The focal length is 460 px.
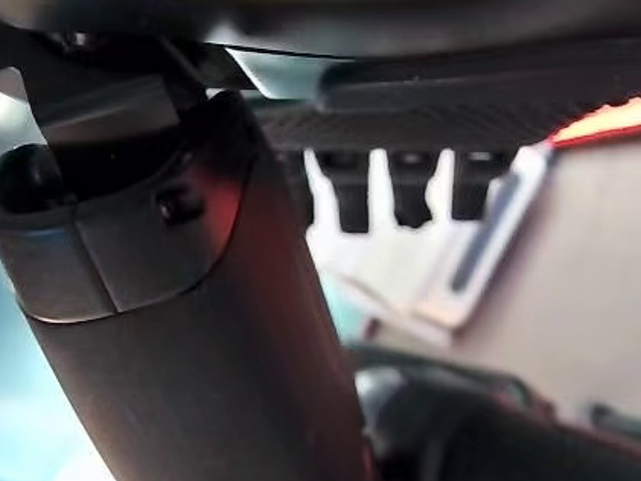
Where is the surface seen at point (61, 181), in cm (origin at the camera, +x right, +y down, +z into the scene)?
(-3.4, -0.7, 6.5)

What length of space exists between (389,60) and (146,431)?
6.3 centimetres

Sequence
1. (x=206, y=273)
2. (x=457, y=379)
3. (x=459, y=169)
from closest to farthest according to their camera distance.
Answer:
(x=206, y=273) → (x=457, y=379) → (x=459, y=169)

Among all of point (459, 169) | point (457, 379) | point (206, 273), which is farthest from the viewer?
point (459, 169)

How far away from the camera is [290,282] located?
0.226 feet

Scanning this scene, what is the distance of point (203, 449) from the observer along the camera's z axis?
6.8 centimetres

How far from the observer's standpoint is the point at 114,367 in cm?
6.6

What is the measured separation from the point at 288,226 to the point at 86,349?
0.111 ft

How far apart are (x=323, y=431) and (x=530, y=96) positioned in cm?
6.1

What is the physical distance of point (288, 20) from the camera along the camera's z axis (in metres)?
0.056

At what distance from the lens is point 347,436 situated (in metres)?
0.076

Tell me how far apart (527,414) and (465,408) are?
0.010 meters

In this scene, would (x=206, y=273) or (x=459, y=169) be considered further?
(x=459, y=169)

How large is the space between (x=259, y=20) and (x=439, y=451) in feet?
0.225

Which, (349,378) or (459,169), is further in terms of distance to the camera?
(459,169)

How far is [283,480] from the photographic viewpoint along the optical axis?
70 millimetres

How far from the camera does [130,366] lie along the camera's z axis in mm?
65

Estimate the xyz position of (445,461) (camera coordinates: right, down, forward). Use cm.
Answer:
(2.1, 3.7, 7.3)

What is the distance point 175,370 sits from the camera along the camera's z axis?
6.3cm

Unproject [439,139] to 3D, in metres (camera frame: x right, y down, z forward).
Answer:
(0.022, -0.019, 0.086)

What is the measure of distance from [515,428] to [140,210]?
0.063 meters

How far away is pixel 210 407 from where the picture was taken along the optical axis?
0.064 meters
